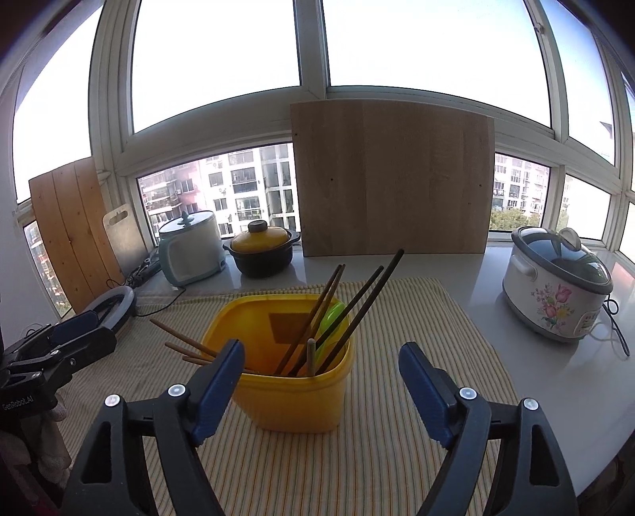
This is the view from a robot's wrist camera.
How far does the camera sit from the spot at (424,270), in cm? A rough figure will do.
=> 57 cm
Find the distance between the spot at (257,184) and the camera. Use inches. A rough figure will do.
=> 27 in
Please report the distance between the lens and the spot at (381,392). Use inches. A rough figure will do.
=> 12 in
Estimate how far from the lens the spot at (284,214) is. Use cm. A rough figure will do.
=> 74 cm
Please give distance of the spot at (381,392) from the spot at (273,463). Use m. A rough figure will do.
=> 0.17 m
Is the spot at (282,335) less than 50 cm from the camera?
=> yep
